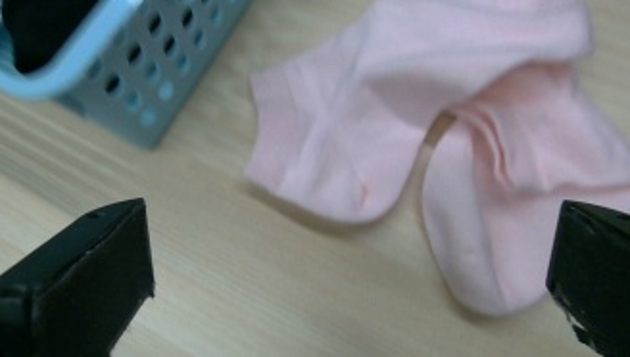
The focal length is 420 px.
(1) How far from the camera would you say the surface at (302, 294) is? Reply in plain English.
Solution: The surface at (302, 294) sits about 190mm away.
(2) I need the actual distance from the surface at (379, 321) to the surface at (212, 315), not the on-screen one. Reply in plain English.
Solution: They're about 76mm apart.
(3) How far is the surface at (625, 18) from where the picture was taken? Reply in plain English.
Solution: Depth: 212mm.
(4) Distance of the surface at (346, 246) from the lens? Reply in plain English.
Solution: The depth is 193mm.
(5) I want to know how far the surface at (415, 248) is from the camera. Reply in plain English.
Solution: It's about 191mm away.
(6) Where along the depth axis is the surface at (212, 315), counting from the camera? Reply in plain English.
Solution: That's 191mm.
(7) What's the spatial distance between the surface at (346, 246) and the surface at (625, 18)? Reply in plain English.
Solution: Looks like 181mm.
